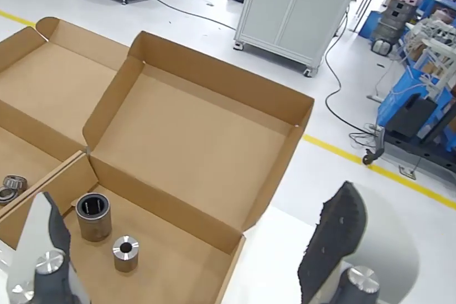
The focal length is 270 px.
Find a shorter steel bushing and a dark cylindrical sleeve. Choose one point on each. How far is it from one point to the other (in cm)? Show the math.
Shorter steel bushing: pixel (126, 252), depth ≈ 40.2 cm
Dark cylindrical sleeve: pixel (94, 217), depth ≈ 38.8 cm
Difference across the image ≈ 7.0 cm
Depth difference = 40.2 - 38.8 = 1.4 cm
Distance = √(difference across the image² + depth difference²) = √(7.0² + 1.4²) = 7.1 cm
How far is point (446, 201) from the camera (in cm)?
160.6
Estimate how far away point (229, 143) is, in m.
0.45
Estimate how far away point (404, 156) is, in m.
1.85
